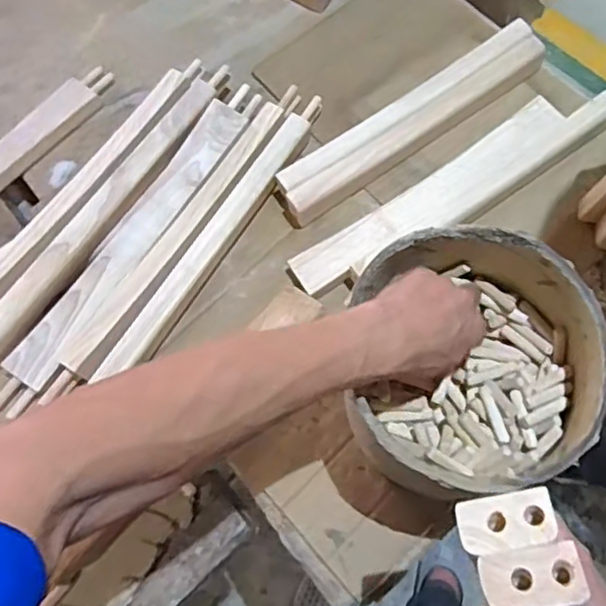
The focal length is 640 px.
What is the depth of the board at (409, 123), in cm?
77.5
